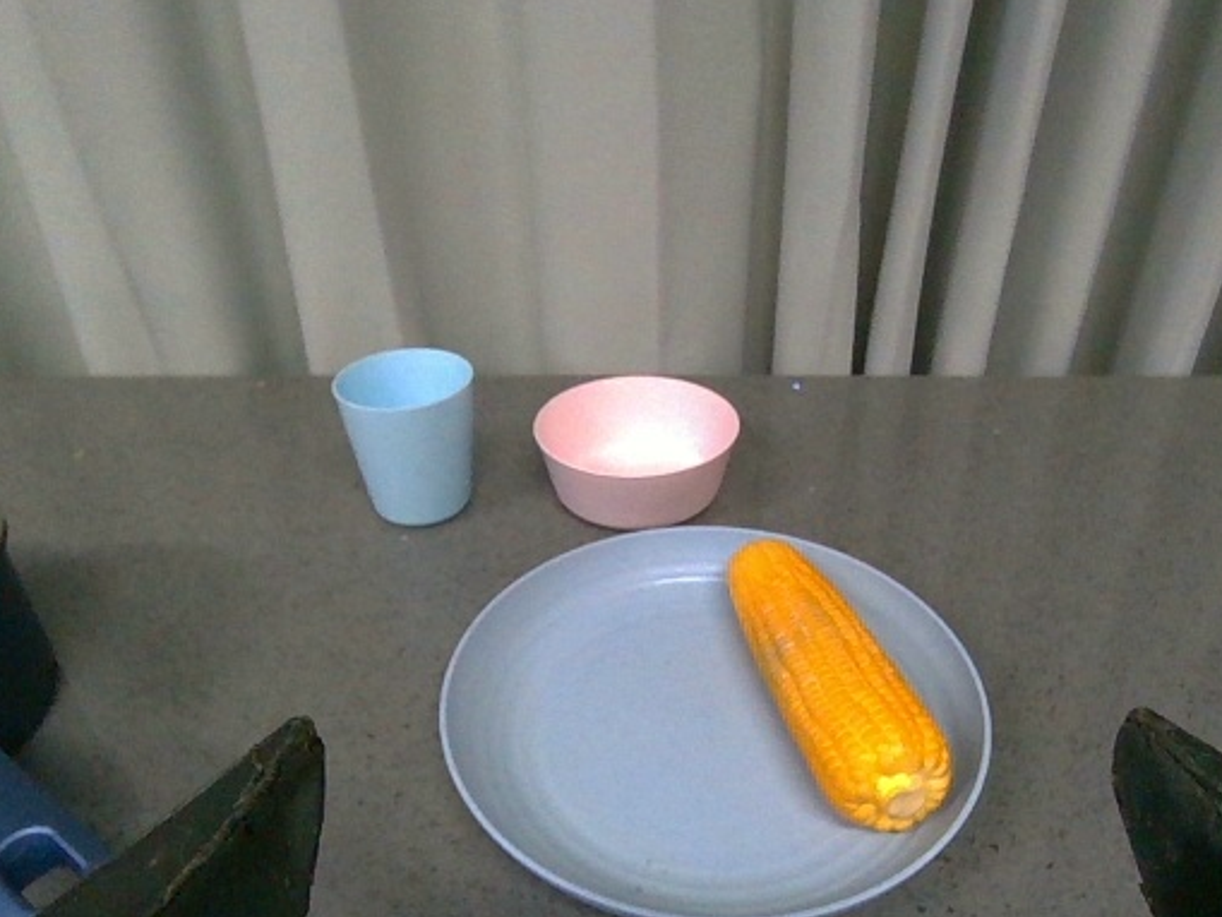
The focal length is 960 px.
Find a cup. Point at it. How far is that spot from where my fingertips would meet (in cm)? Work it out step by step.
Where the fingertips would meet: pixel (712, 739), depth ≈ 10.0 cm
Cup: pixel (382, 382), depth ≈ 55.0 cm
Ahead = object depth - fingertip depth = 55.0 - 10.0 = 45.0 cm
Right of the fingertips ≈ -15.4 cm
Down from the fingertips ≈ -10.4 cm
Distance = √(ahead² + right² + down²) = √(45.0² + (-15.4)² + (-10.4)²) = 48.7 cm
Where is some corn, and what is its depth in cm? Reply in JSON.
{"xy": [872, 747], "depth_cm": 34.6}
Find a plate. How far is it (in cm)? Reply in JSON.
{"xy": [613, 730], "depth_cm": 40.8}
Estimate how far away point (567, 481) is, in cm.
53.7
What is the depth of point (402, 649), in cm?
46.4
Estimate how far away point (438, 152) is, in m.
0.653
